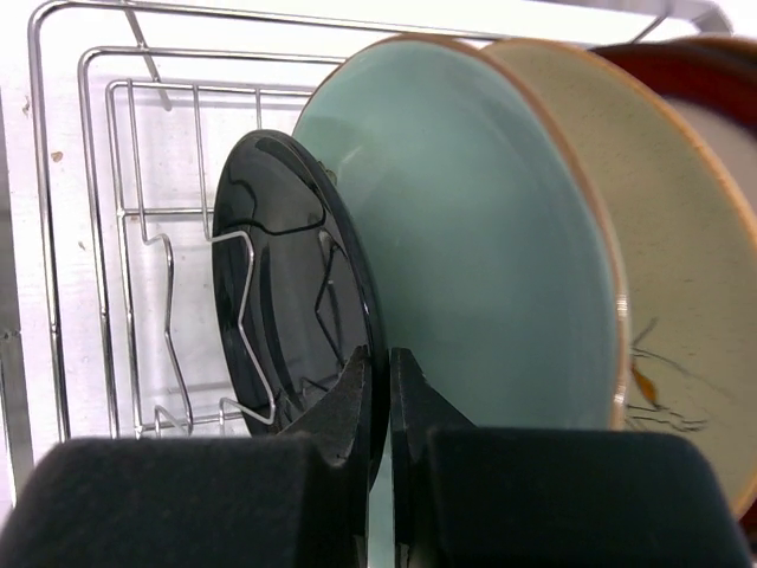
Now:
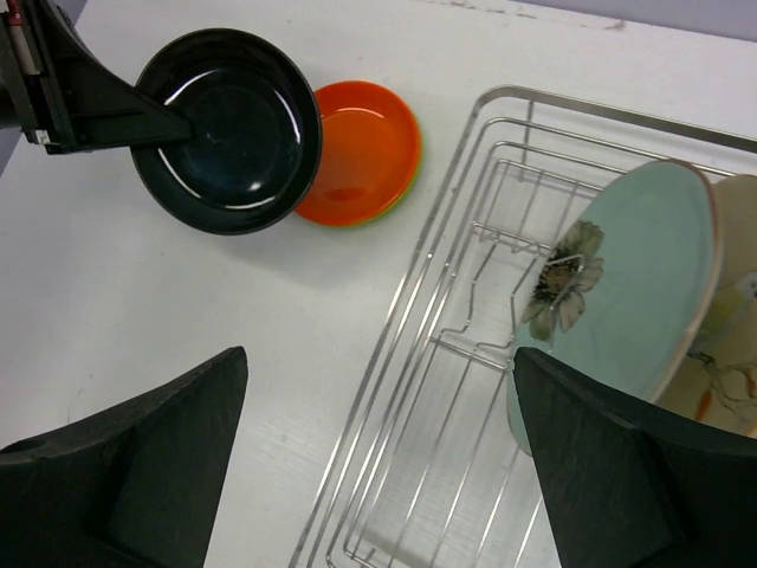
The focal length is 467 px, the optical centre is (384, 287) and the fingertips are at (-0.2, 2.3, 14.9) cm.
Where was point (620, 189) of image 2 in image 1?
[341, 92]
